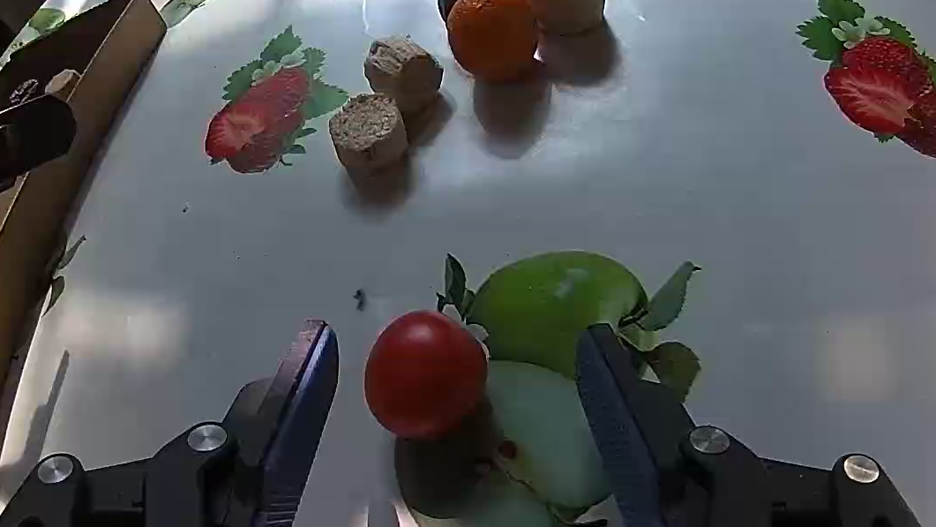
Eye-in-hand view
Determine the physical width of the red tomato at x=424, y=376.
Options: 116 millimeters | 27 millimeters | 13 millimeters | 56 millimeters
27 millimeters

